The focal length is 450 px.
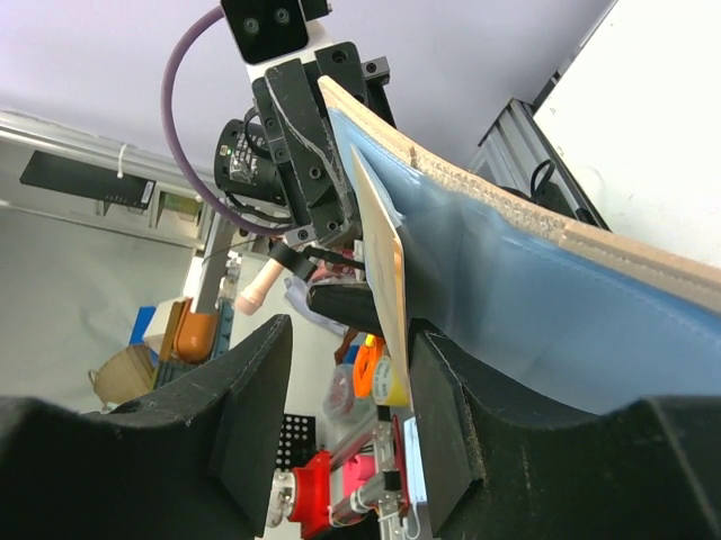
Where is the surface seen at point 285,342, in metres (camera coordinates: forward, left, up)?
(0.133, 0.022, -0.022)

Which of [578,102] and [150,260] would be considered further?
[150,260]

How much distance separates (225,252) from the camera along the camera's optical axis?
3.168 ft

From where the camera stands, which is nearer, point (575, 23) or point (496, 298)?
point (496, 298)

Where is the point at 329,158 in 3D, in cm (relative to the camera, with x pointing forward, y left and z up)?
(20.1, 1.3, 5.0)

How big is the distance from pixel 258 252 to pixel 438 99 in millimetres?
2491

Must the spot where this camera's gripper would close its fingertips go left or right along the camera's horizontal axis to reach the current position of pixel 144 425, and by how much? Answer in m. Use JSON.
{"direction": "left", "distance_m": 0.019}

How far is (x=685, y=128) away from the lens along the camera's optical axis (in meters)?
0.405

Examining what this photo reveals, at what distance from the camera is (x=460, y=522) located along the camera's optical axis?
79mm

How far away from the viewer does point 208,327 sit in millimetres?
2426

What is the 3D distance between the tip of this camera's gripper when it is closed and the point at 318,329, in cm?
277.5

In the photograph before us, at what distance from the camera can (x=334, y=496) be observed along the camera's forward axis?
3.124 ft

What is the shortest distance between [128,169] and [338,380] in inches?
78.71

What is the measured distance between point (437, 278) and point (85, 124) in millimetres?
693

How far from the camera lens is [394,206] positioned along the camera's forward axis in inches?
5.22

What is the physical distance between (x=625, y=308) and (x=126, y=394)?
2.402 m

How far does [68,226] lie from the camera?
266.8cm

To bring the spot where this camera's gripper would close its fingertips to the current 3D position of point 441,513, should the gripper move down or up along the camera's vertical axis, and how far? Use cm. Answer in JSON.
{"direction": "down", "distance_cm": 3.4}

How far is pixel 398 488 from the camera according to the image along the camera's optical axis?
71.5 cm

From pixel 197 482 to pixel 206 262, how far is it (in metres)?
0.878

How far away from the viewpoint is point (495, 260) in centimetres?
11.4

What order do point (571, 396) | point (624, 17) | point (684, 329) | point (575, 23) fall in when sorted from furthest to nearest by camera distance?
point (575, 23)
point (624, 17)
point (571, 396)
point (684, 329)

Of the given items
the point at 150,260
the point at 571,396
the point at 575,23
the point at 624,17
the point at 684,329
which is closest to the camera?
the point at 684,329

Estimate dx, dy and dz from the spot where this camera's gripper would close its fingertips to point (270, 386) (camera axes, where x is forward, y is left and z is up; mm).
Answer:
(-39, 19, -11)

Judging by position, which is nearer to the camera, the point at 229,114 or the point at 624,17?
the point at 624,17

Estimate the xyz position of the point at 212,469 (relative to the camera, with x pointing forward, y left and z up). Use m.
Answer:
(0.066, 0.022, -0.030)

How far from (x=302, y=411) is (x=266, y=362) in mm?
2537
